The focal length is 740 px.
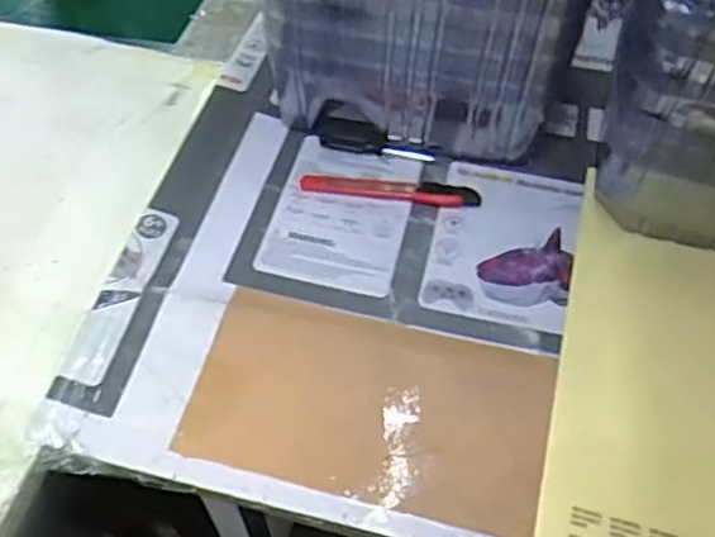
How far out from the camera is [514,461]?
16.12 inches

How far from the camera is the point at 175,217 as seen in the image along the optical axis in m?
0.497

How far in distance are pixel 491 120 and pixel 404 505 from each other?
257 mm

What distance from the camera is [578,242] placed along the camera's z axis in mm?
497

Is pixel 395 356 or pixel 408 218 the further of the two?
pixel 408 218

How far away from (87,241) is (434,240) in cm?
22.8

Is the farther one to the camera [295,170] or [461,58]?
[295,170]

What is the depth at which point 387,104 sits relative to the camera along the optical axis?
509 mm

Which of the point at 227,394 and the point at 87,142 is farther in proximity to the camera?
the point at 87,142

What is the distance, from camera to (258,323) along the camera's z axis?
0.451 metres

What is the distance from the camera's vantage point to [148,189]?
0.508m

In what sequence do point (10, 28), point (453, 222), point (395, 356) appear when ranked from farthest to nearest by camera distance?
point (10, 28)
point (453, 222)
point (395, 356)

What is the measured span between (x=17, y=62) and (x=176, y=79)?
0.131 metres

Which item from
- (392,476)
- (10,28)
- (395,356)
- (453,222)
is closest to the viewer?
(392,476)

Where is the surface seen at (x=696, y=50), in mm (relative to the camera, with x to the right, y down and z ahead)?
(174, -112, 385)

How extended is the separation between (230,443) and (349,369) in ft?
0.267

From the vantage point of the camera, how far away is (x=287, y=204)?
0.514 metres

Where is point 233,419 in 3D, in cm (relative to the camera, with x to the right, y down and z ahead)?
(-7.0, 8.5, 41.8)

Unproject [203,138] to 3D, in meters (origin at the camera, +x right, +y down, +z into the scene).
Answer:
(-0.112, -0.094, 0.539)

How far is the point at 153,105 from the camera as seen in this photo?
0.560 m

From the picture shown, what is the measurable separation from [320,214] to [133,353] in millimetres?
156

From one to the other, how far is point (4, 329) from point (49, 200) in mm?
102

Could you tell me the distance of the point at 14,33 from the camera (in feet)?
1.999
